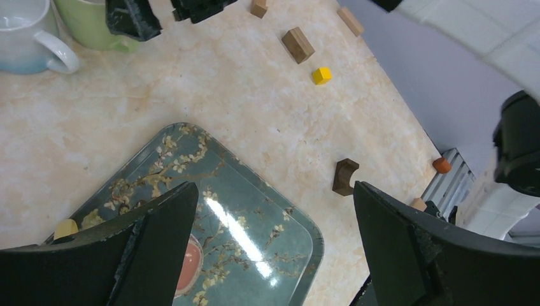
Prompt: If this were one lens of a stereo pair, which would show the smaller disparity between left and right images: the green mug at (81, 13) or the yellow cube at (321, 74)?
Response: the yellow cube

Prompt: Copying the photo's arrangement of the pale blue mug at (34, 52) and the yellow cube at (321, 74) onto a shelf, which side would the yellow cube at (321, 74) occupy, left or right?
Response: right

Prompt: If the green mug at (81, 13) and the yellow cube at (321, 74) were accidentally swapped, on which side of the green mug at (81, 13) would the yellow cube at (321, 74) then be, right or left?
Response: left

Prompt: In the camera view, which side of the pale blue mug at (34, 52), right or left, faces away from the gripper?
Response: left

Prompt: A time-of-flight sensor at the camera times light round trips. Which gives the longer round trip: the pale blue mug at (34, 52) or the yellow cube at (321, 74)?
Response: the yellow cube

